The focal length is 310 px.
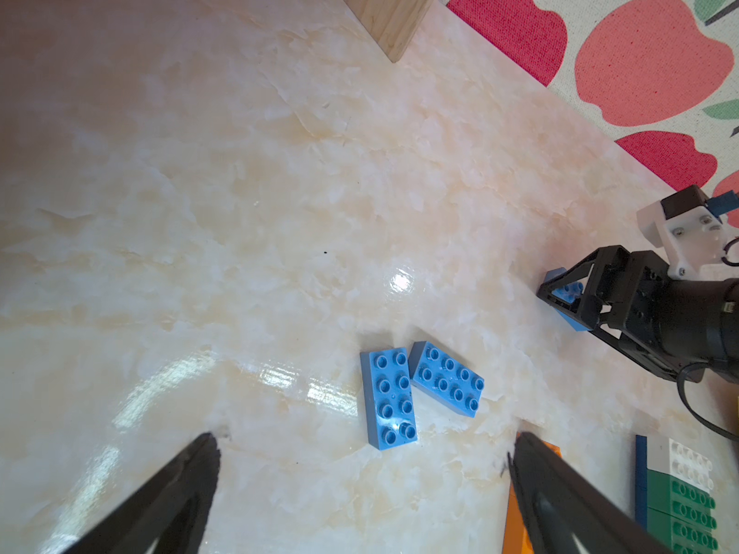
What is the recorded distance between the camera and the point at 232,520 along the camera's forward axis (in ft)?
0.636

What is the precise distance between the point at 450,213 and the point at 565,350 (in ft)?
0.613

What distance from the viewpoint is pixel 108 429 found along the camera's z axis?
18.1cm

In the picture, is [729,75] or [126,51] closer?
[126,51]

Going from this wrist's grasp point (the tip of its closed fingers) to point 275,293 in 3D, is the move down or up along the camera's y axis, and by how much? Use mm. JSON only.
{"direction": "up", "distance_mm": 37}

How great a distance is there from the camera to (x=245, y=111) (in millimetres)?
253

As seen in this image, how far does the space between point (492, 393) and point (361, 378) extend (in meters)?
0.129

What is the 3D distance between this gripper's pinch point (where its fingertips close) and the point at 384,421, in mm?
137

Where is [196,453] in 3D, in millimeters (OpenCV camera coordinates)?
(-46, 44, 83)

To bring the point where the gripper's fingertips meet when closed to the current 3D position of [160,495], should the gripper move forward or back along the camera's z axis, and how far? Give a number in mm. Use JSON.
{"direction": "back", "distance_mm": 27}

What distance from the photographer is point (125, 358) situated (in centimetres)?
19.0

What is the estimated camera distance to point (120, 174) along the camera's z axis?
20.9 cm

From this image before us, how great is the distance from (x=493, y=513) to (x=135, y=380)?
0.938 ft

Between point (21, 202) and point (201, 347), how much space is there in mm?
133

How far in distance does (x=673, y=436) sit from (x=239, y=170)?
54.7cm

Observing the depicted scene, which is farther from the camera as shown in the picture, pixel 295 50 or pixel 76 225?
pixel 295 50

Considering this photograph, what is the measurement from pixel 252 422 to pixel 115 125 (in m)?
0.215

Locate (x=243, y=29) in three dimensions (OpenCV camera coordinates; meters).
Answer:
(-0.111, -0.204, 0.269)

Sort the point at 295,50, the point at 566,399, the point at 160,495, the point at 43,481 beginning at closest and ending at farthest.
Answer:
the point at 160,495 < the point at 43,481 < the point at 295,50 < the point at 566,399

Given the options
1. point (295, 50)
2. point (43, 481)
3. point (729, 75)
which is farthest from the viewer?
point (729, 75)

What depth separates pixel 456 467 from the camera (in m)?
0.258

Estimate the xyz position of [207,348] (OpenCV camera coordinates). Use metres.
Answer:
(-0.108, 0.045, 0.208)

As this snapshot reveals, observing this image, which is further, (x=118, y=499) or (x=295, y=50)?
(x=295, y=50)

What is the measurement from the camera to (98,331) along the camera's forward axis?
0.188 m

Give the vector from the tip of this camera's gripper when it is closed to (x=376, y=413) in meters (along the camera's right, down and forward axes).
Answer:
(0.005, 0.043, 0.127)

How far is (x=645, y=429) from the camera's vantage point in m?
0.357

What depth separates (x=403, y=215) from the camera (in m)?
0.292
